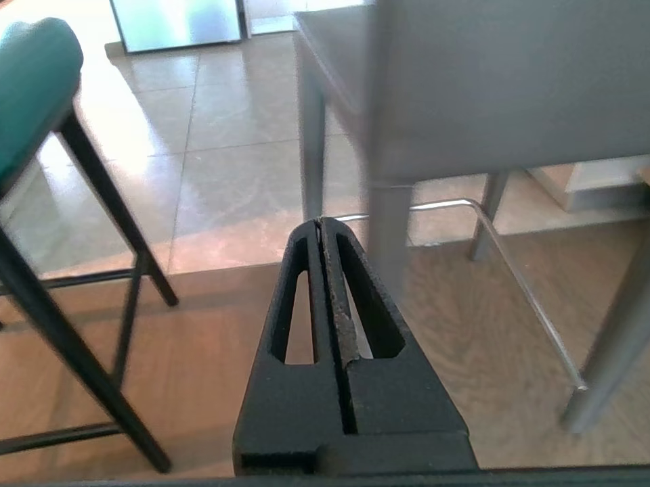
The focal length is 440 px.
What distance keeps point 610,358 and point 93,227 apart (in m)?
1.198

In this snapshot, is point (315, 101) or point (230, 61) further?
point (230, 61)

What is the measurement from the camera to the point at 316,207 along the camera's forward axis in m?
0.848

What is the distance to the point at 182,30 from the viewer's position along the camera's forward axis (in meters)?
2.190

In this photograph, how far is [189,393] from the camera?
80.4cm

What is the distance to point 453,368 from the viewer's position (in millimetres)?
848

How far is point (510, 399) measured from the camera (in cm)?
80.1

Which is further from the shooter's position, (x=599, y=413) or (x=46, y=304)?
(x=599, y=413)

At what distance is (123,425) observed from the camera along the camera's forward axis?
0.605 m

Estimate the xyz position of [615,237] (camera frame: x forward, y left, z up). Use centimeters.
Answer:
(110.5, -69.4, 1.4)

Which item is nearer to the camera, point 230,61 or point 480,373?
point 480,373

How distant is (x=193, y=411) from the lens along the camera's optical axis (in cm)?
78.0

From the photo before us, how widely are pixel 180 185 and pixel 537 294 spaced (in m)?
1.016

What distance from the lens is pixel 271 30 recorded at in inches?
93.04

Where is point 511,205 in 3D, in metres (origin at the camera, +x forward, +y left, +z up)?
(1.208, -0.494, 0.102)

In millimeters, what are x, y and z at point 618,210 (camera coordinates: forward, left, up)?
(1179, -748, 84)

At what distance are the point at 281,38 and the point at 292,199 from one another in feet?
4.704

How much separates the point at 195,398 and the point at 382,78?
699 mm

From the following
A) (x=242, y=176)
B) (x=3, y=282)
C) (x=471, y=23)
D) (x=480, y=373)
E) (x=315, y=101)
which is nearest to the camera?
(x=471, y=23)

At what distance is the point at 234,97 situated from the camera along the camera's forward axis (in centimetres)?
179.0

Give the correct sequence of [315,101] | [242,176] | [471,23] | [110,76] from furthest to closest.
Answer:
[110,76] → [242,176] → [315,101] → [471,23]

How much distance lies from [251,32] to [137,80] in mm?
726

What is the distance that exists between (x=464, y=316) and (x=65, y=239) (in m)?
1.036
